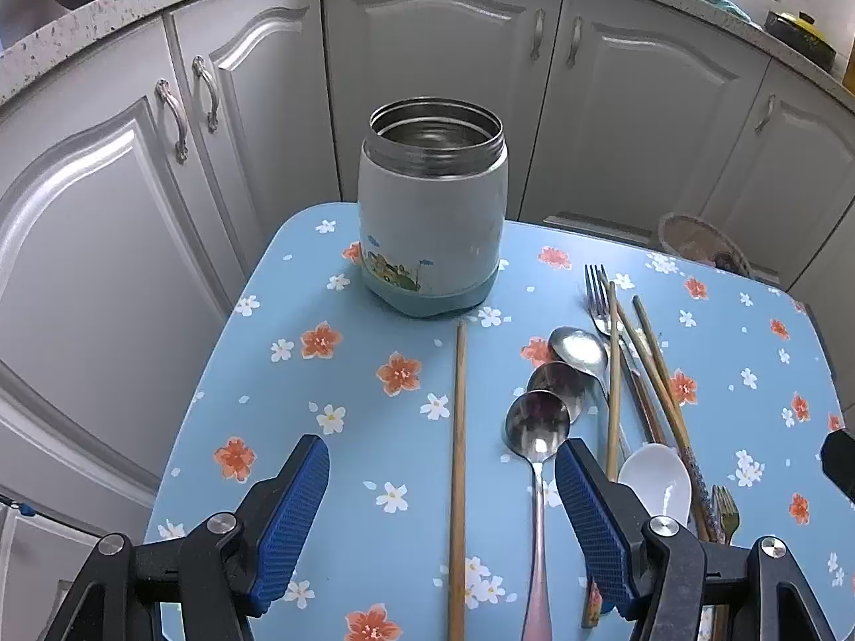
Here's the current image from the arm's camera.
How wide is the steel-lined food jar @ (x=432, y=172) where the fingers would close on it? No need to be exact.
Around 92 mm across.
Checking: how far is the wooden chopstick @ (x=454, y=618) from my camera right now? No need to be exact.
I'd say 184 mm.
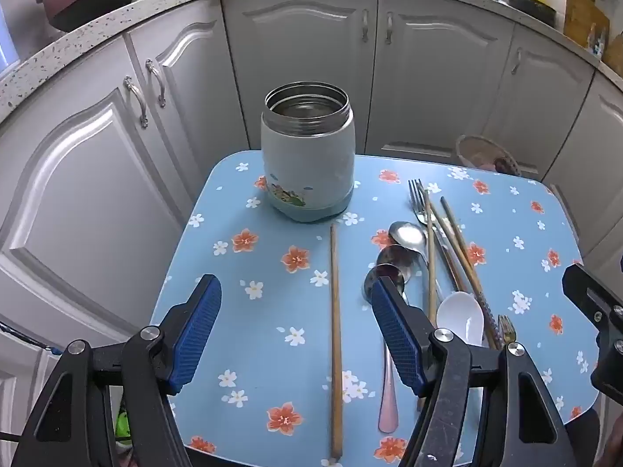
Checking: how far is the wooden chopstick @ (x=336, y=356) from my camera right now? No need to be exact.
I'd say 216 mm.
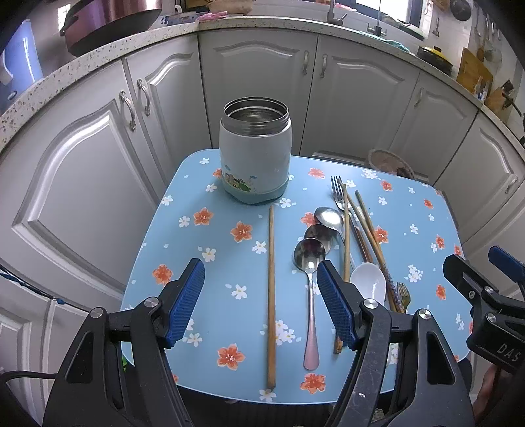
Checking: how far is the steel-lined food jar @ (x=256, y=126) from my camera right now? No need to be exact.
I'd say 208 mm.
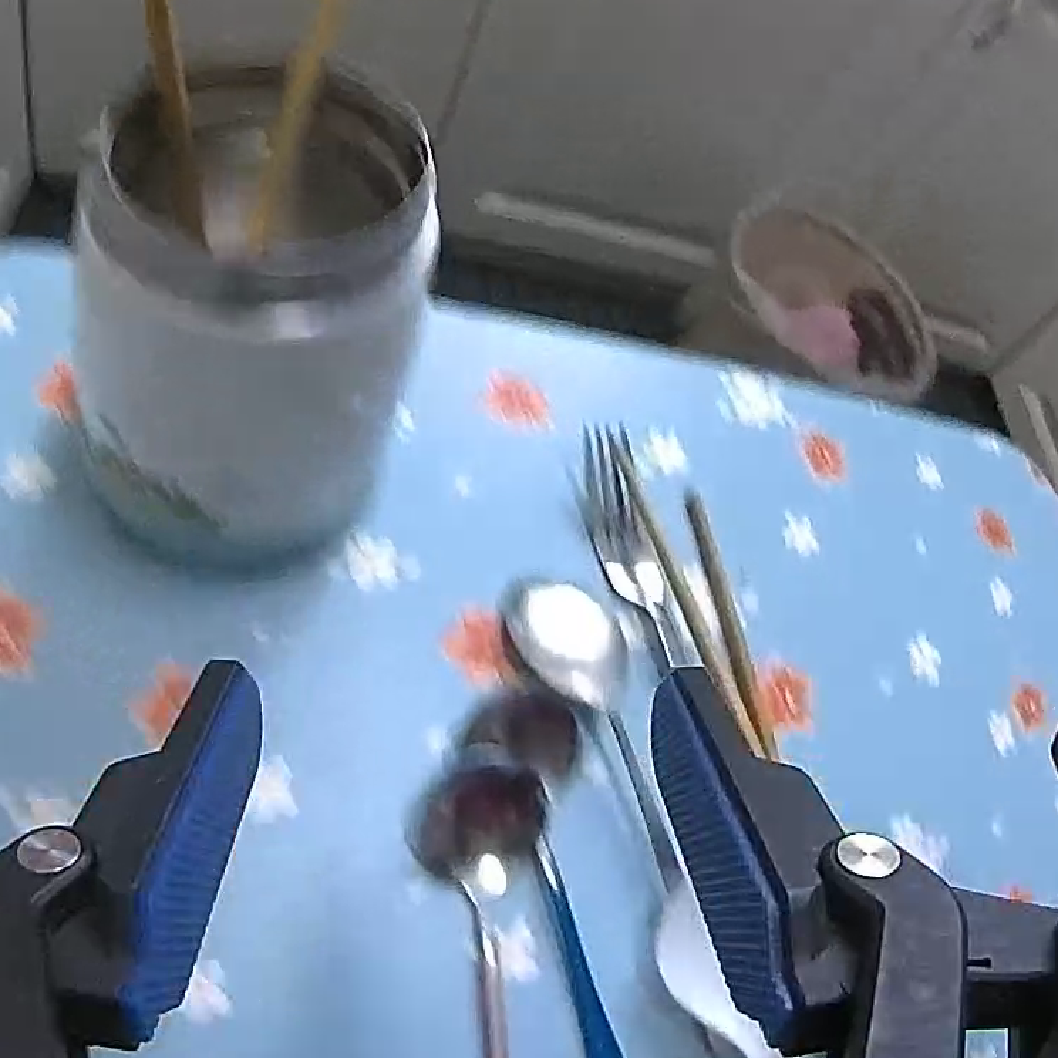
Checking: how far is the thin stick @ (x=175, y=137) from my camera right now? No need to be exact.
I'd say 204 mm.
